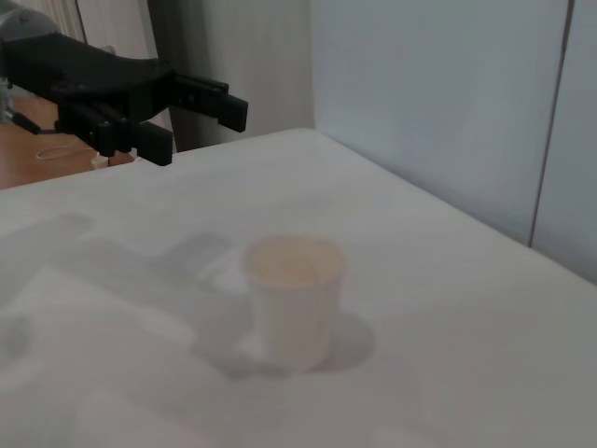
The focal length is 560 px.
> The cup at 293,271 — how wide is it in reality?
The cup at 293,271 has a width of 6.0 cm.
> Actual length of the cup at 293,271, please.
The physical length of the cup at 293,271 comes to roughly 10.0 cm.
